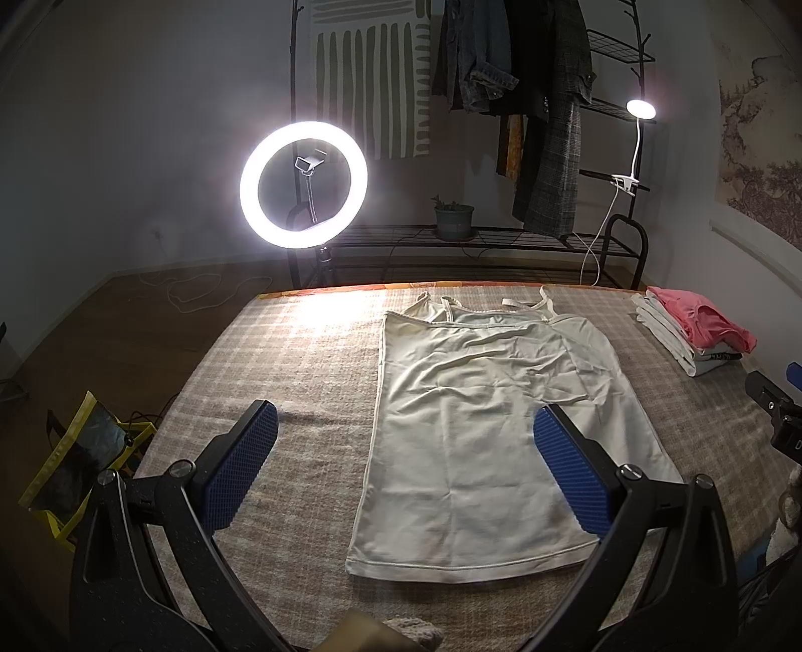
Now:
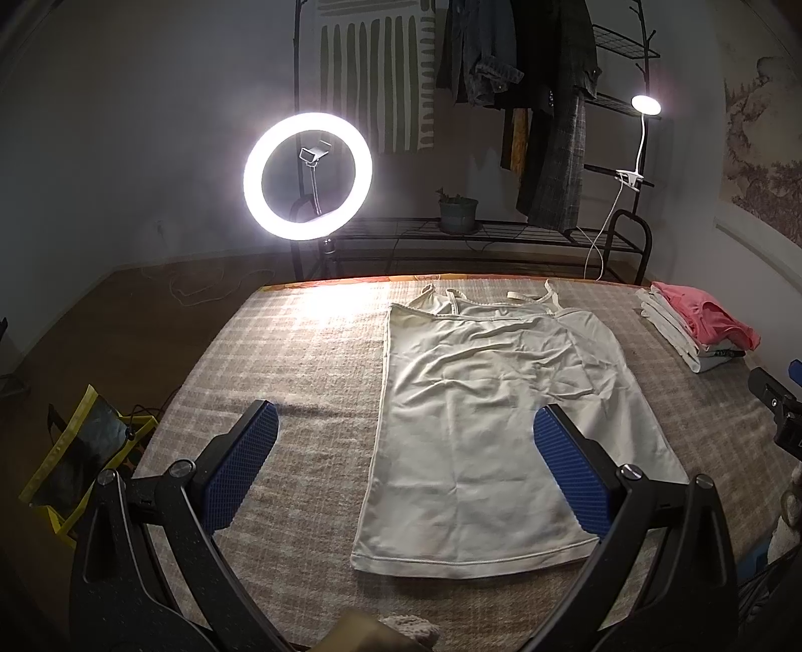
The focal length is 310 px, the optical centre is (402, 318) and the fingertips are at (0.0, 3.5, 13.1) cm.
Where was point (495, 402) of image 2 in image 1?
[489, 409]
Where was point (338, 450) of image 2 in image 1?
[333, 457]
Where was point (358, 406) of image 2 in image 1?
[353, 414]
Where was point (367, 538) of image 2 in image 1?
[361, 543]
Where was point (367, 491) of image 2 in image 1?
[361, 497]
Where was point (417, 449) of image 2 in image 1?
[411, 456]
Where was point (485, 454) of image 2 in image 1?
[478, 461]
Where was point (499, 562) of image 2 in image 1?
[492, 567]
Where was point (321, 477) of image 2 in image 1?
[317, 483]
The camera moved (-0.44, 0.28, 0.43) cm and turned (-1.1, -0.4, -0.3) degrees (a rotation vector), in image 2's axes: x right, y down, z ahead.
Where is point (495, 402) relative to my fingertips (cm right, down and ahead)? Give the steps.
Match in image 1: (489, 409)
Lens distortion: small
With the camera's turn undone = (489, 409) rotated by (1.1, 0.4, 0.3) degrees = (490, 403)
Shift in x = 490 - 495 = -5 px, too small to triangulate
Depth ≈ 34.7 cm
Right of the camera ≈ 11.1 cm
Down from the camera ≈ 10.1 cm
Offset = (right, down, depth) - fingertips = (11.1, 10.1, 34.7) - (0.0, 3.5, 13.1) = (11.1, 6.6, 21.6) cm
Between the fingers? no
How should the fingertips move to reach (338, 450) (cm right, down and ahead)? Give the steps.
Match in image 1: (333, 457)
Lens distortion: small
With the camera's turn undone = (333, 457) rotated by (1.1, 0.4, 0.3) degrees = (335, 449)
Shift in x = 335 - 338 = -3 px, too small to triangulate
Depth ≈ 31.2 cm
Right of the camera ≈ -7.0 cm
Down from the camera ≈ 14.5 cm
Offset = (right, down, depth) - fingertips = (-7.0, 14.5, 31.2) - (0.0, 3.5, 13.1) = (-7.0, 11.0, 18.1) cm
Between the fingers? no
